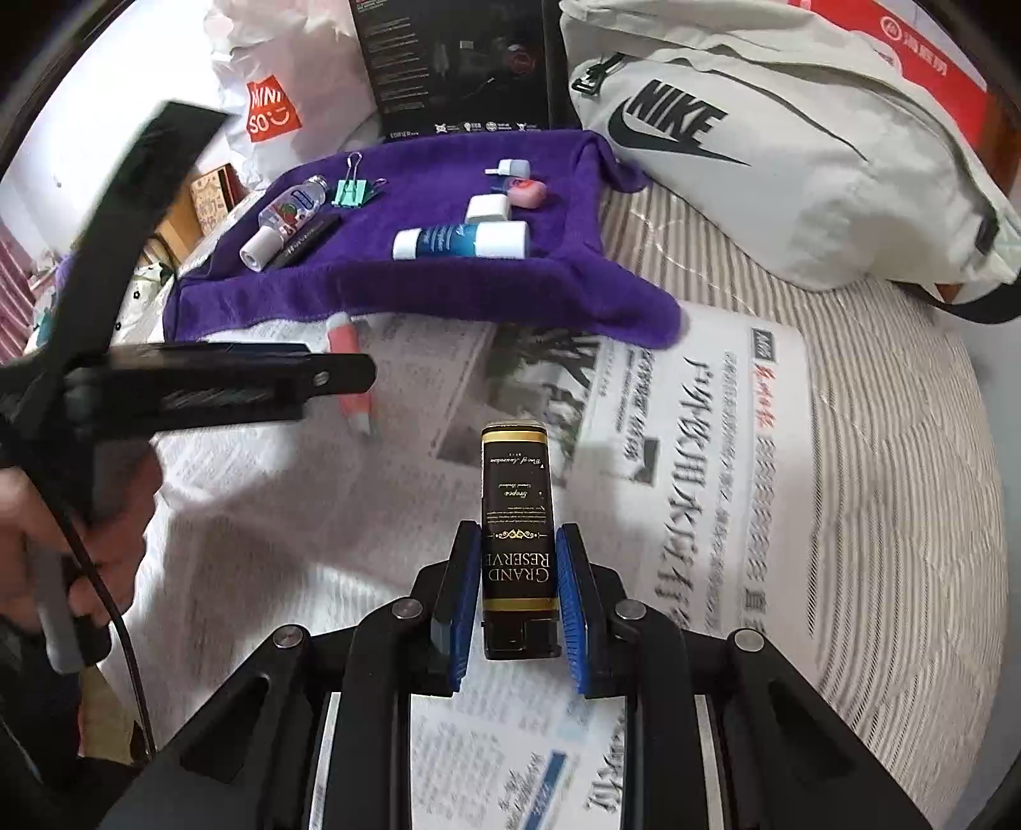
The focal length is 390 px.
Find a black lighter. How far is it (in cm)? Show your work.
Location: (519, 557)
Edges: (482, 541), (553, 539)
Size in pixels = √((553 − 482)² + (541 − 539)²) = 71 px
Real size ≈ 2.2 cm
Distance from the camera = focal length × real size / size in pixels = 390 × 2.2 / 71 = 12.1 cm
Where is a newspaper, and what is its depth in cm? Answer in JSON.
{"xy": [682, 451], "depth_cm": 16.4}
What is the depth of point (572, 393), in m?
0.184
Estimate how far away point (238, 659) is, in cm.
12.7
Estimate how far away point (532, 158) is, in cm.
28.1
